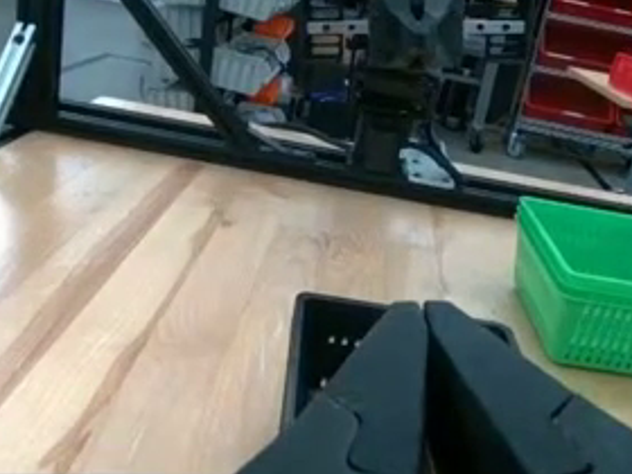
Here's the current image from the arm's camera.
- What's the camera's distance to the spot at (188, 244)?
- 55.5 cm
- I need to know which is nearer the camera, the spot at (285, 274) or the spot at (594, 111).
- the spot at (285, 274)
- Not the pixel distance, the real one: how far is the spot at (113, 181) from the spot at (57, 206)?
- 8.1 cm
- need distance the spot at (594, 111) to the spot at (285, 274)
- 392.9 cm
